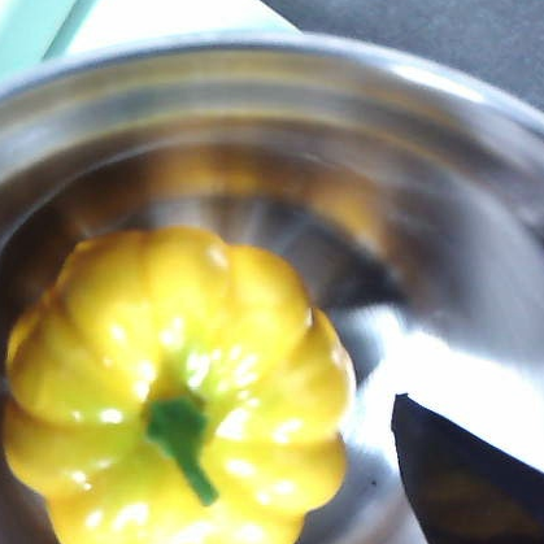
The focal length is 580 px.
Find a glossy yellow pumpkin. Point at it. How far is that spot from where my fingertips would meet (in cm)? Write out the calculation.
Where the fingertips would meet: pixel (194, 415), depth ~ 12.3 cm
Glossy yellow pumpkin: pixel (177, 470), depth ~ 11.5 cm
Ahead = object depth - fingertip depth = 11.5 - 12.3 = -0.8 cm
Right of the fingertips ~ -0.3 cm
Down from the fingertips ~ 0.9 cm
Distance = sqrt(ahead**2 + right**2 + down**2) = sqrt((-0.8)**2 + (-0.3)**2 + 0.9**2) = 1.2 cm
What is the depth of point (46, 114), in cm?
9.4
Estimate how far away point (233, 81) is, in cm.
9.7
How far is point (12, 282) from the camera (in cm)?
13.6
